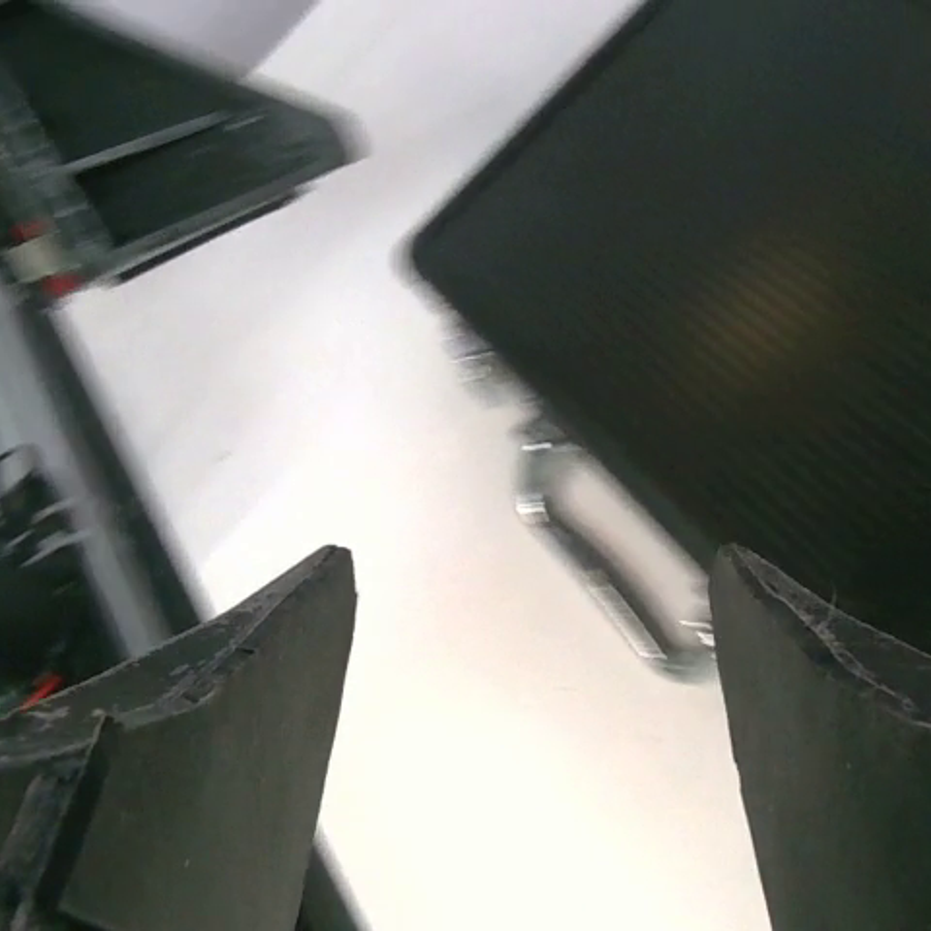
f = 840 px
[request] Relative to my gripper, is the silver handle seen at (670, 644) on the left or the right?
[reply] Pretty sure it's right.
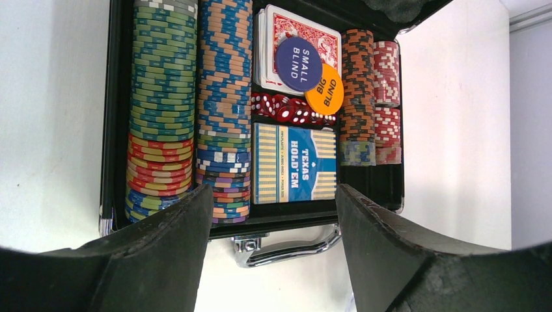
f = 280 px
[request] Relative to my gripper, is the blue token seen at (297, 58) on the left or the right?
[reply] Pretty sure it's right.
